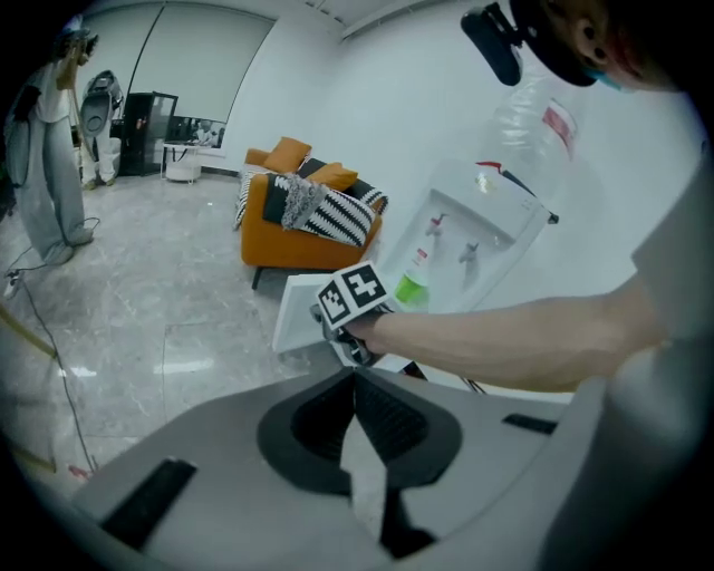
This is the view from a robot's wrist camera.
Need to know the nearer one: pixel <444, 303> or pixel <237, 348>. Pixel <444, 303>, it seems.
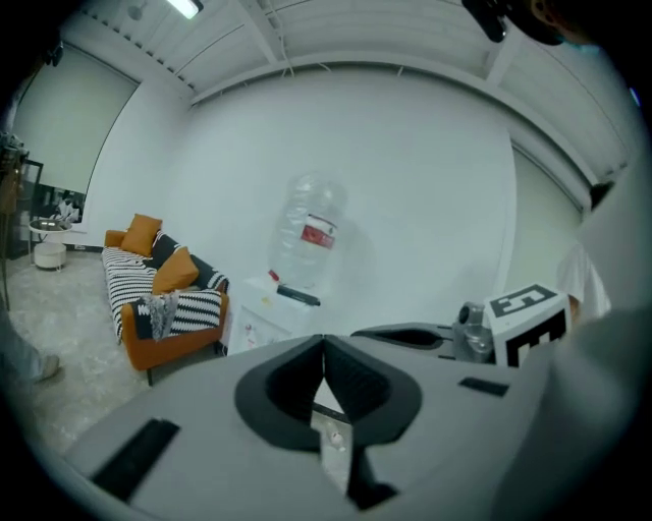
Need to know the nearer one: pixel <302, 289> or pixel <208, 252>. Pixel <302, 289>, it seems.
